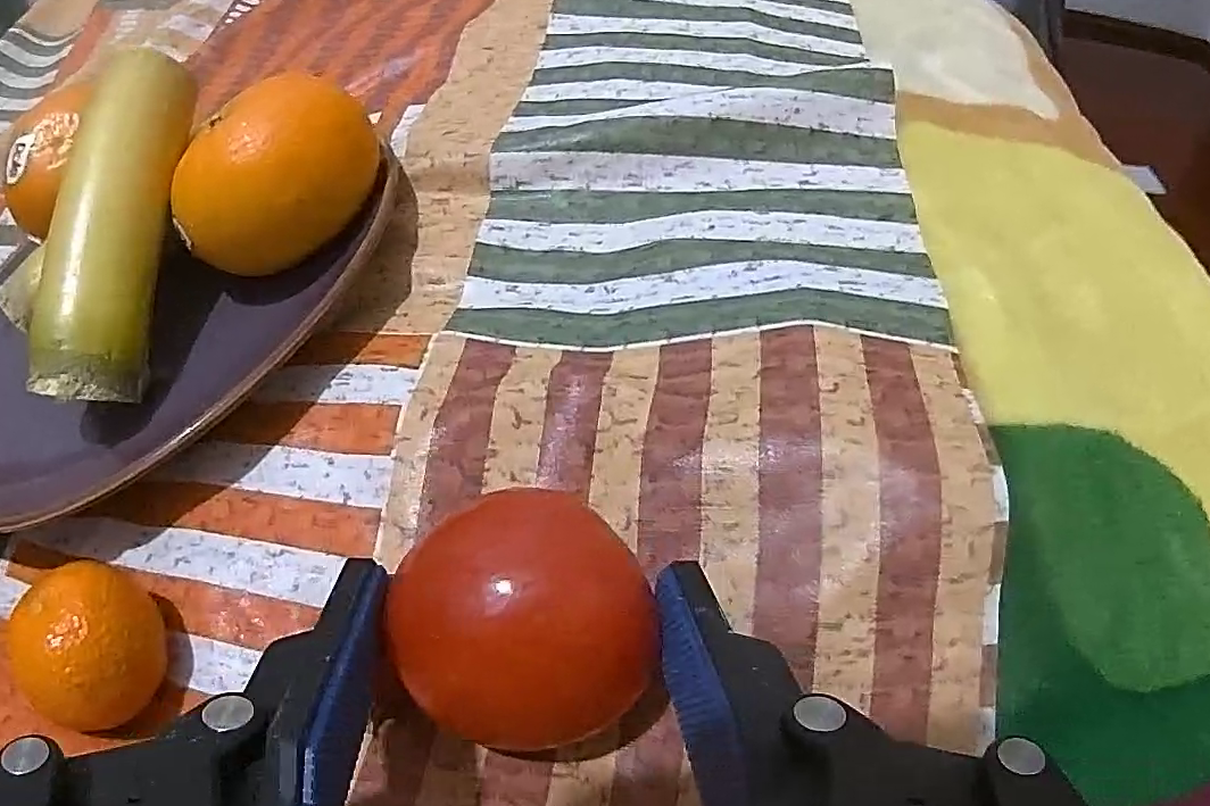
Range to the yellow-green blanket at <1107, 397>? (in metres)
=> 0.137 metres or so.
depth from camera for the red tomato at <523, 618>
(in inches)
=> It's 3.9 inches away.
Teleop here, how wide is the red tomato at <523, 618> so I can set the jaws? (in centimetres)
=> About 4.3 centimetres across.
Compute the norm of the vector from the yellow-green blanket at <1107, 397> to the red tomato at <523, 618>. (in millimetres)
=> About 162 millimetres apart.
